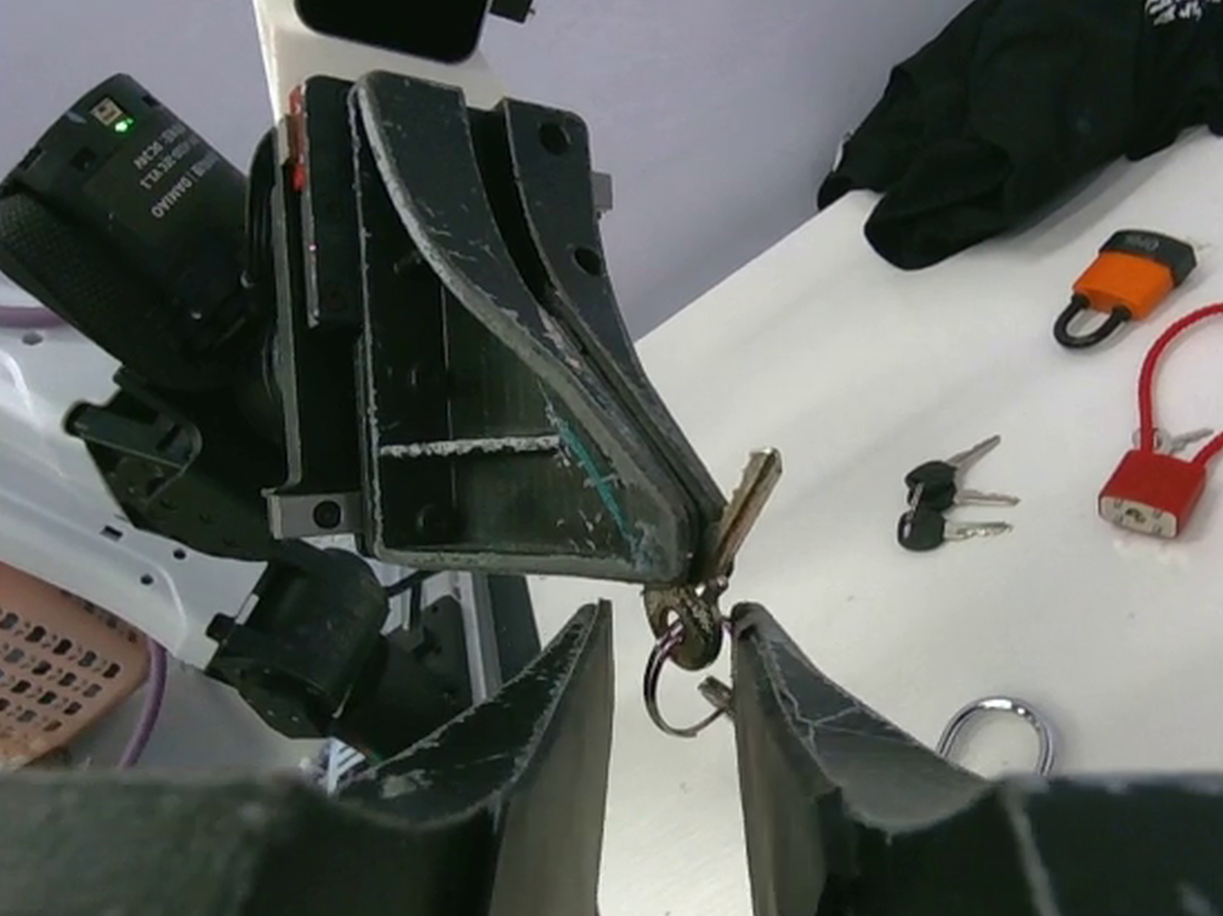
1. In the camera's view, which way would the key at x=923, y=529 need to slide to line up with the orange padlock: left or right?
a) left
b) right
b
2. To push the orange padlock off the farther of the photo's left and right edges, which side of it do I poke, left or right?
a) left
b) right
b
